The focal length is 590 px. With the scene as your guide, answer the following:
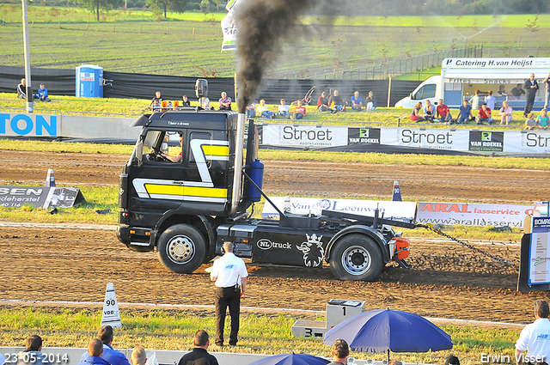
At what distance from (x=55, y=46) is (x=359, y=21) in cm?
4779

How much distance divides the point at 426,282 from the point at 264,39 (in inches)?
193

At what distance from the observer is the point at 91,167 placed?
66.9ft

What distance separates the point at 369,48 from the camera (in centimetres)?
3359

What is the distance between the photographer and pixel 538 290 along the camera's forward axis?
9367mm

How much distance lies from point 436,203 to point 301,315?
7061mm

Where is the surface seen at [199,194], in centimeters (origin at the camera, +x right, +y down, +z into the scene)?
(-124, 20, 978)

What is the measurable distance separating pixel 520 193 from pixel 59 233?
43.8 ft

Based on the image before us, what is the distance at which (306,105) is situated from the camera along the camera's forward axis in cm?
3216

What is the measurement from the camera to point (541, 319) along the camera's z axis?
5801 millimetres

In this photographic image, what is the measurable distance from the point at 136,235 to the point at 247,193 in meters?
2.02

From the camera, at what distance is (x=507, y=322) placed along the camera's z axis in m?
8.15

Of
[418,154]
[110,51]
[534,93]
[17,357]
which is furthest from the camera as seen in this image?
[110,51]

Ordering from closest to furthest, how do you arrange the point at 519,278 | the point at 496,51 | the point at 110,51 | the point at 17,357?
the point at 17,357
the point at 519,278
the point at 496,51
the point at 110,51

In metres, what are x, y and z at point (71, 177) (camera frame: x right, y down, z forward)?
(-6.47, -0.16, 18.91)

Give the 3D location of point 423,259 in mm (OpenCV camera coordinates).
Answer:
(2865, 1495, 11477)

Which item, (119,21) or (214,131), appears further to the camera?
(119,21)

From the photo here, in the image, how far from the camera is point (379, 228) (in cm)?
990

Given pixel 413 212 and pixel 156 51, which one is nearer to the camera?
pixel 413 212

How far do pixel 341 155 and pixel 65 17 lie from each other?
47904 millimetres

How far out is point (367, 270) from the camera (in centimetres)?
956

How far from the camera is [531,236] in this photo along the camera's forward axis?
9008 millimetres

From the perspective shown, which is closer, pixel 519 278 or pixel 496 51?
pixel 519 278
